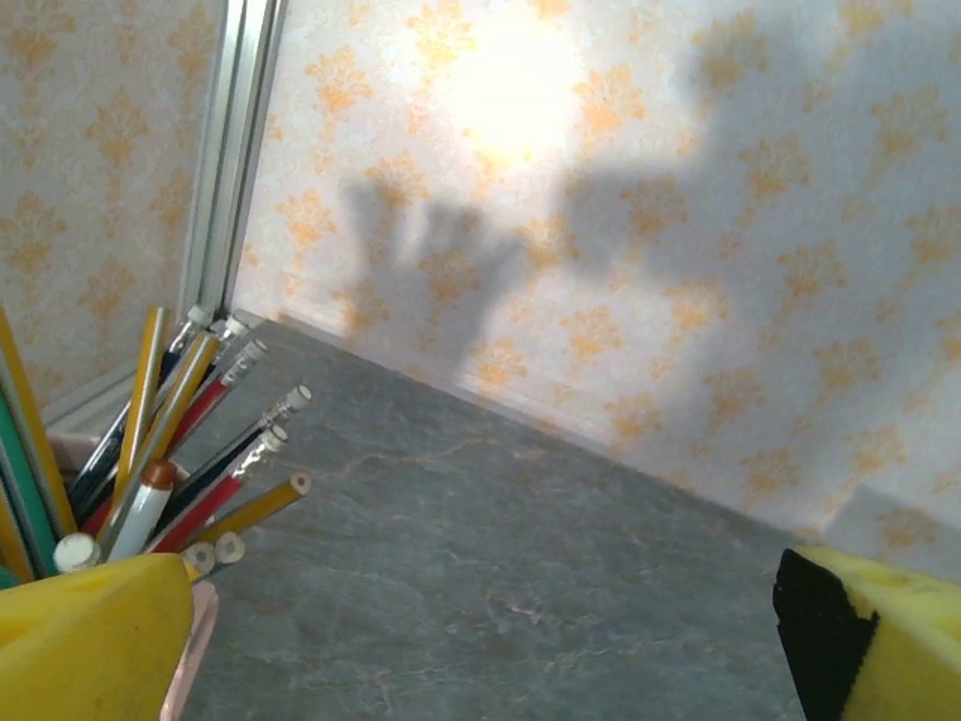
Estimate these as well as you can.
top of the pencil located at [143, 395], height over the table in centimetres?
About 16.7 cm
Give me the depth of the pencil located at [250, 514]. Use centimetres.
About 17.1 cm
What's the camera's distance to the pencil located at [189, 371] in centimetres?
About 20.3 cm
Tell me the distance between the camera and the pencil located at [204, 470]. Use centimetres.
About 20.4 cm
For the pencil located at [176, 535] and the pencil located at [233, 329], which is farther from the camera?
The pencil located at [233, 329]
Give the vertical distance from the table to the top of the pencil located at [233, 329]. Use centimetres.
About 17.1 cm
